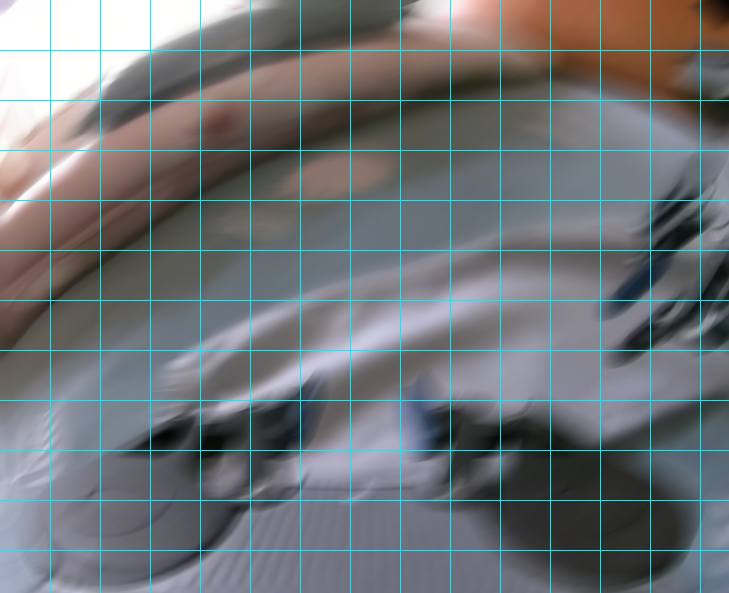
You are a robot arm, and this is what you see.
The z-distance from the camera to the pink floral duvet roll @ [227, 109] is 41 centimeters.
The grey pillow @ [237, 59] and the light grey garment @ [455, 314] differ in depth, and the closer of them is the light grey garment.
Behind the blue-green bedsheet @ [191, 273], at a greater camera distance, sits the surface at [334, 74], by 14 centimeters.
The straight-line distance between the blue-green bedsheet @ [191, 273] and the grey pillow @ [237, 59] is 39 centimeters.
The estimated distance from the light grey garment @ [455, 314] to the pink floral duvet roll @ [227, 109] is 43 centimeters.
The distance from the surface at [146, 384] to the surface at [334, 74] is 50 centimeters.
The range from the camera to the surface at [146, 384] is 22 centimeters.
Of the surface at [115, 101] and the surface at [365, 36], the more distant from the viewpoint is the surface at [365, 36].
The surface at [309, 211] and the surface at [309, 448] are 24 centimeters apart.
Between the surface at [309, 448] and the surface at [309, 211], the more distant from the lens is the surface at [309, 211].
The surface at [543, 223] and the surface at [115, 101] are 63 centimeters apart.
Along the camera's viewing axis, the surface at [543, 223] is 27 centimeters out.
